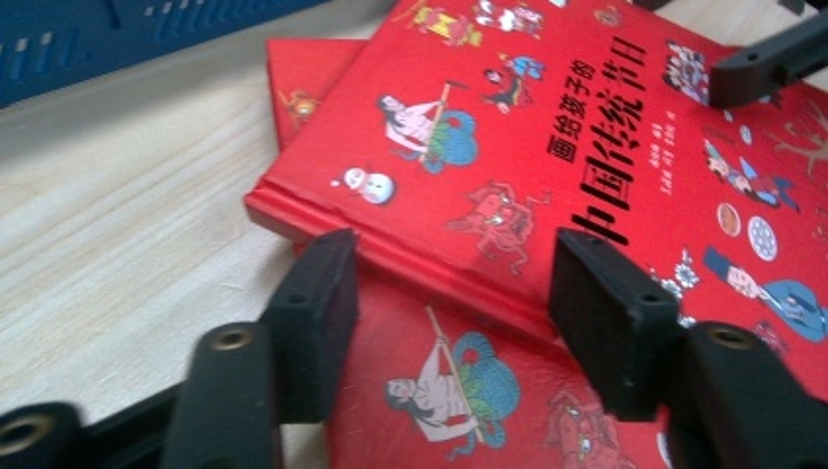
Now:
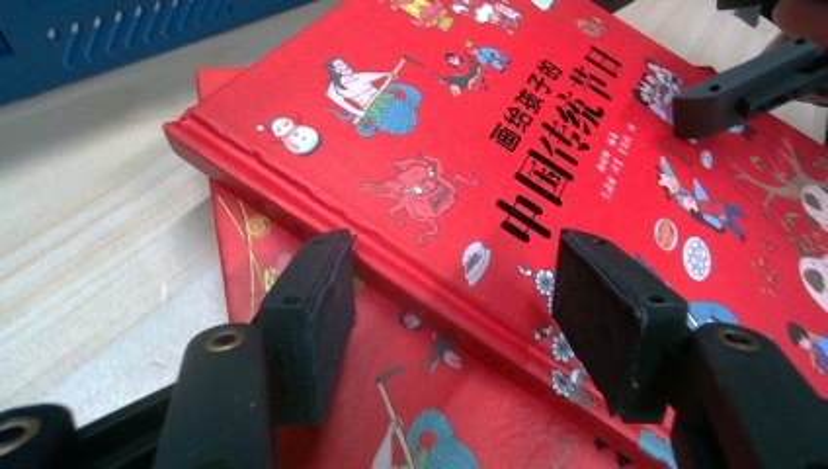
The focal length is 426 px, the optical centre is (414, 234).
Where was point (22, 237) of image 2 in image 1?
[123, 180]
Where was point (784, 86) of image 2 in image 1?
[821, 53]
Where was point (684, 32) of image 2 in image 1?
[725, 20]
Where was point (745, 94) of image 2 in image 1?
[782, 62]
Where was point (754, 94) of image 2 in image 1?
[792, 61]
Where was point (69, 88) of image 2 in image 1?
[158, 61]
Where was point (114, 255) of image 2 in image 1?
[196, 198]
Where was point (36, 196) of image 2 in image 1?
[133, 147]
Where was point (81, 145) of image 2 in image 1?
[168, 107]
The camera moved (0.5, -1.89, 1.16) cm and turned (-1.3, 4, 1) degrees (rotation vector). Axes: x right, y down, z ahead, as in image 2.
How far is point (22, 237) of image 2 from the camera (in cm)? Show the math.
Same point in image 1: (123, 180)
Lens distortion: small
Corrected for the turn = (123, 180) rotated by (1.3, -4, -1) degrees = (75, 173)
Shift in y = 173 - 237 = -64 px
Pixels from centre = 173 - 234 = -61 px
Depth = (focal length * move down - pixels from centre * move ahead) / shift = (426 * (-1.89) - (-61) * 1.16) / (-64) = (-805.14 - (-70.76)) / (-64) = -734.38 / (-64) = 11.5 cm
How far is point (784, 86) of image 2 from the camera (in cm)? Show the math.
Same point in image 1: (821, 53)
Lens distortion: small
Corrected for the turn = (821, 53) rotated by (1.3, -4, -1) degrees = (768, 46)
Shift in y = 46 - 86 = -40 px
Pixels from centre = 46 - 234 = -188 px
Depth = (focal length * move down - pixels from centre * move ahead) / shift = (426 * (-1.89) - (-188) * 1.16) / (-40) = (-805.14 - (-218.08)) / (-40) = -587.06 / (-40) = 14.7 cm
